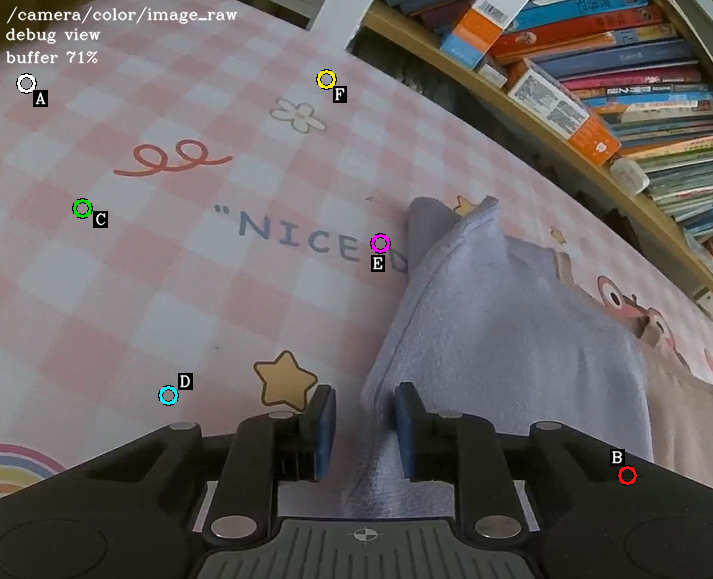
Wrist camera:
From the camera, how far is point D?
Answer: Roughly 14.6 cm.
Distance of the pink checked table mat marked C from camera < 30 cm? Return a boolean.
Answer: True
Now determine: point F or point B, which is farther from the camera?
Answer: Point F.
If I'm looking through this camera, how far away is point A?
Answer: Roughly 18.8 cm.
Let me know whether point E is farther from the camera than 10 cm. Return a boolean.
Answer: True
